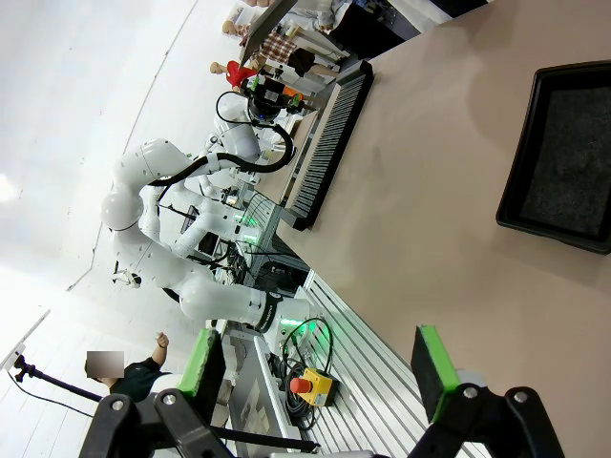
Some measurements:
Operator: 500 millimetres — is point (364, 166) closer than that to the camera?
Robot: nope
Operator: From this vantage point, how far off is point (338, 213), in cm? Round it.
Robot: Close to 77 centimetres.
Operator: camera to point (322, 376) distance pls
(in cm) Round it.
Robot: That's 80 centimetres.
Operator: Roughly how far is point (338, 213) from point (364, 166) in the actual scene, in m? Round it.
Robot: Estimated: 0.12 metres.
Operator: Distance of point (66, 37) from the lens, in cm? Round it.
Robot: The depth is 373 centimetres.
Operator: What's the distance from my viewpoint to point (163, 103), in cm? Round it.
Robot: 466 centimetres.
